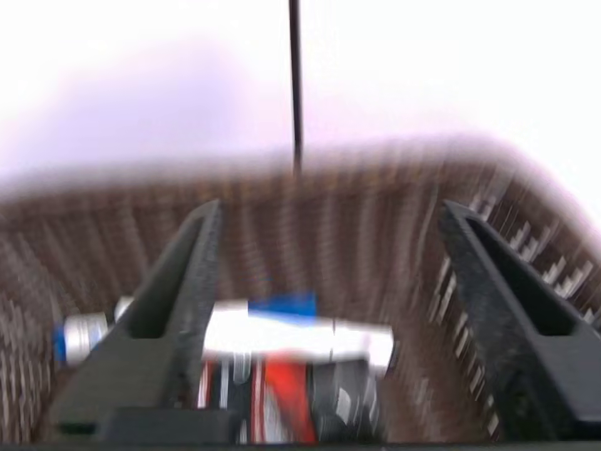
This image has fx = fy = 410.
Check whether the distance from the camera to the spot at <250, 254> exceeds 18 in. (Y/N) N
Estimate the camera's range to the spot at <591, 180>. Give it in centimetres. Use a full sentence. The spot at <591, 180> lies at roughly 23.4 cm from the camera.
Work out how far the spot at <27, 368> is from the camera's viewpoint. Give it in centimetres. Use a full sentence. The estimated depth of the spot at <27, 368> from the camera is 21.7 cm.
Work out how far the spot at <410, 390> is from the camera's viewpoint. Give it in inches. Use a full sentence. The distance from the camera to the spot at <410, 390> is 9.0 in.
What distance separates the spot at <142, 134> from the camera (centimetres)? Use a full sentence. The z-distance from the camera to the spot at <142, 134> is 18.3 cm.
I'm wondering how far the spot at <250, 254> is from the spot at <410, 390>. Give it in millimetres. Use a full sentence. The real-world distance between the spot at <410, 390> and the spot at <250, 254> is approximately 119 mm.
